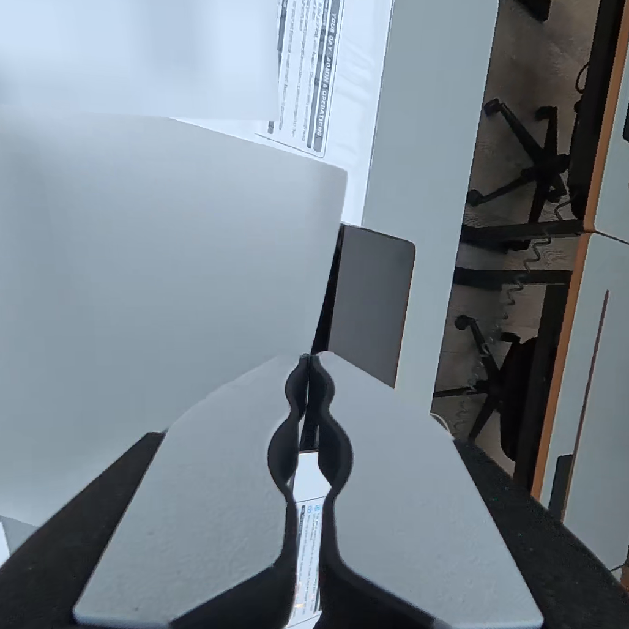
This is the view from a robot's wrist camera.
- point column 232, row 370 distance from lens: 16.0 centimetres.
- point column 130, row 159 compared to point column 440, row 420, nearer: Point column 130, row 159.
- deeper of point column 596, row 283 and point column 139, row 612: Point column 596, row 283.
- farther target (point column 393, row 65, point column 571, row 259): Point column 571, row 259.
